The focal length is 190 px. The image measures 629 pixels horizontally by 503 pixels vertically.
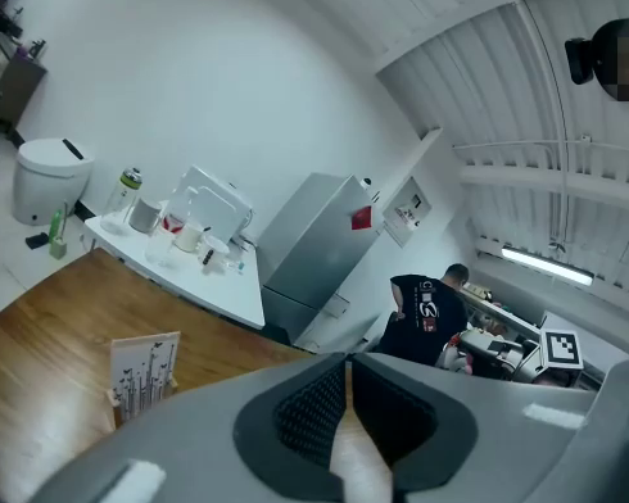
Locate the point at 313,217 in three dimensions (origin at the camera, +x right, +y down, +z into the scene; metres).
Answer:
(-0.005, -0.195, 1.106)

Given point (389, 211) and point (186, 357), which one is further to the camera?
point (389, 211)

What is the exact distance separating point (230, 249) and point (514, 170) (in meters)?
2.557

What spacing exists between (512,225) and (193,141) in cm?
375.0

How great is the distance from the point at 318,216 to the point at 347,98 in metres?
1.257

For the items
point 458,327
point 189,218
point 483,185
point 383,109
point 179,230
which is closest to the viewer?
point 179,230

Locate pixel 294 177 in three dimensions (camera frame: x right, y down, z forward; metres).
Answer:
(-0.170, -0.604, 1.555)

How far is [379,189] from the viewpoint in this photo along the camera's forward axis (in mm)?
1823

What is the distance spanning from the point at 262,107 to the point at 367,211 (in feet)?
3.761

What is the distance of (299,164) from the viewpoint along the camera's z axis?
1.540 metres

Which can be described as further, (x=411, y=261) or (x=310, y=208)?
(x=411, y=261)

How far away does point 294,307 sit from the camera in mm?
1259

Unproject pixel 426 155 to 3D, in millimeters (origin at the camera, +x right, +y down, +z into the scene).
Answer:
(1137, -1027, 1715)

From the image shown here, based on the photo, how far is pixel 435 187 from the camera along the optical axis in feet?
6.141

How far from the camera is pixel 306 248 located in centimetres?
113.0

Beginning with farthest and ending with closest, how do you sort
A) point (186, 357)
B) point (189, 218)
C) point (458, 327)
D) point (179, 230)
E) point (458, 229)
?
point (458, 229)
point (458, 327)
point (189, 218)
point (179, 230)
point (186, 357)

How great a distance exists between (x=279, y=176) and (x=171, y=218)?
3.916ft

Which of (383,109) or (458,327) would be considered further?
(383,109)

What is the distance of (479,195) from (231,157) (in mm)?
2938

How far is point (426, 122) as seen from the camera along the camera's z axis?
1.782 metres

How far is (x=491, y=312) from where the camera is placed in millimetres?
2039

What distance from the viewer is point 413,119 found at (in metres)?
1.732

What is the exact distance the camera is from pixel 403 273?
82.35 inches
